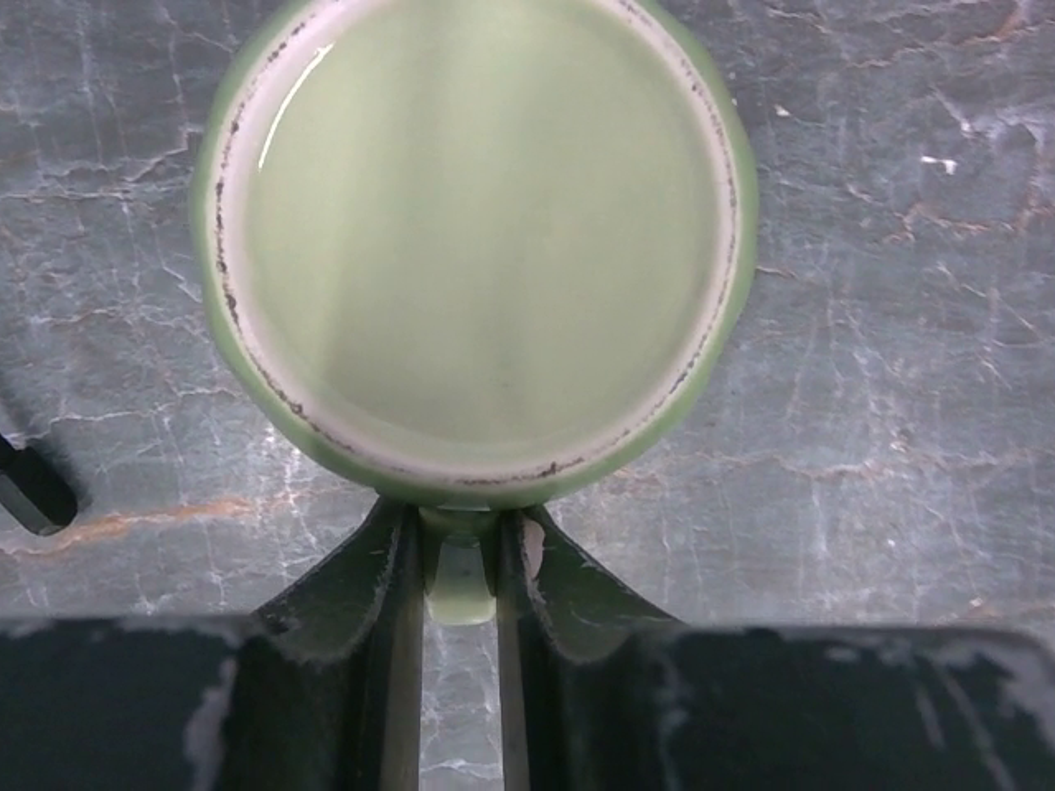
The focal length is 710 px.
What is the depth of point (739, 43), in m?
0.18
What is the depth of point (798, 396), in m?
0.19
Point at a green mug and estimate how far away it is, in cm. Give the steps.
Position in the image: (477, 173)
Edges: (203, 264), (754, 264)
Size in pixels = 754 - 203 = 551 px
Real size ≈ 7.4 cm
Distance from the camera = focal length × real size / size in pixels = 710 × 7.4 / 551 = 9.5 cm
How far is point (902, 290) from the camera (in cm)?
18.9
